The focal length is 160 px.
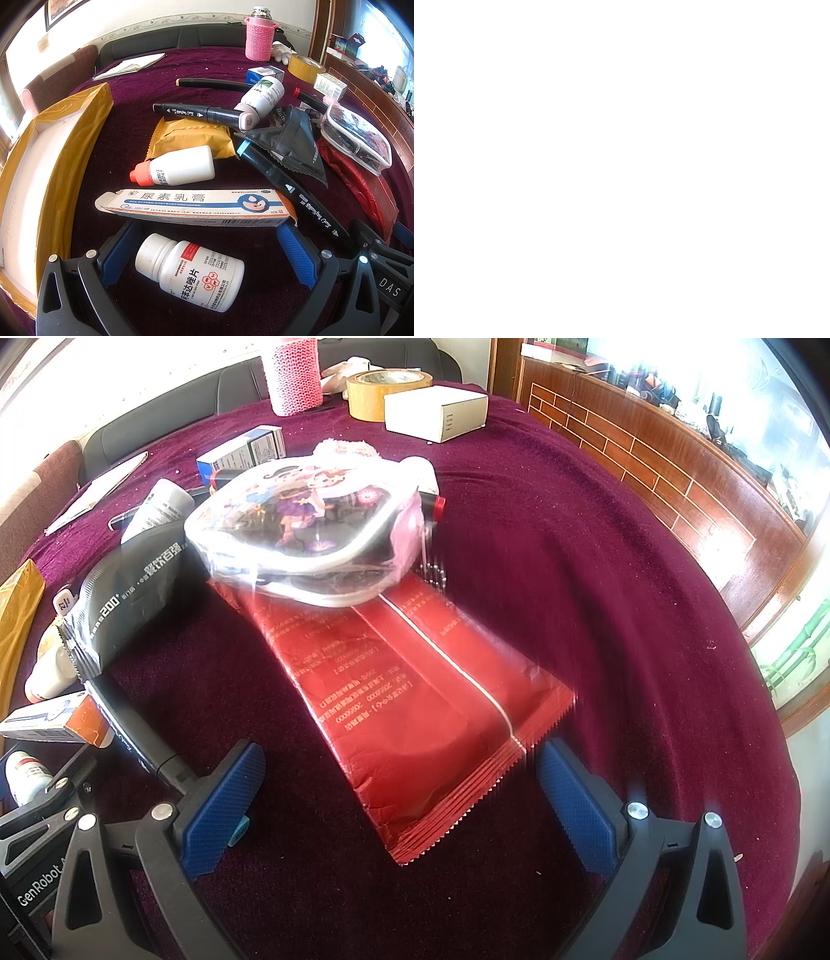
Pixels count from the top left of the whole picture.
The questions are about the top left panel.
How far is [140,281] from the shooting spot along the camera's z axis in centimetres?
8.4

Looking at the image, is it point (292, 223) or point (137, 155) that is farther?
point (137, 155)

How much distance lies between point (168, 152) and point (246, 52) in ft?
1.44

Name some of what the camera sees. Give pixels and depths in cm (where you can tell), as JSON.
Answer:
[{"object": "ointment carton", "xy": [196, 207], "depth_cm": 9.0}, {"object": "open cardboard box", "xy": [30, 165]}, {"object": "small white dropper bottle", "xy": [176, 165], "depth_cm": 11.3}, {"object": "worktop", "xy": [135, 85], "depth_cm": 26.2}, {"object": "white pill bottle", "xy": [191, 272], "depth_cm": 6.9}, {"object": "yellow packet", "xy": [191, 140], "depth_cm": 12.6}]

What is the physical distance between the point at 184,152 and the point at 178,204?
0.137ft

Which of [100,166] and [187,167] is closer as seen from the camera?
[187,167]

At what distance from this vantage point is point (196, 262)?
0.07m

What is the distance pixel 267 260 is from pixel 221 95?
21.4cm

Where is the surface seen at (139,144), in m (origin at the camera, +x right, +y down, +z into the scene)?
(-0.073, -0.032, 0.157)

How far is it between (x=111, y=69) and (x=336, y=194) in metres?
0.64

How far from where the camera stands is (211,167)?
0.370 feet

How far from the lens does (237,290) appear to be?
2.54 inches

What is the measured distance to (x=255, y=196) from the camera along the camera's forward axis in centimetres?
9.8

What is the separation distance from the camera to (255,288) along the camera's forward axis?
83mm

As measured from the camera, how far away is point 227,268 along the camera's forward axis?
72 mm

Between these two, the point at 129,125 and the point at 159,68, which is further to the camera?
the point at 159,68

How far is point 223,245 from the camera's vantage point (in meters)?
0.10

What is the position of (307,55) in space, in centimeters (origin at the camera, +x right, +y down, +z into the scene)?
(96.9, -115.7, 97.3)
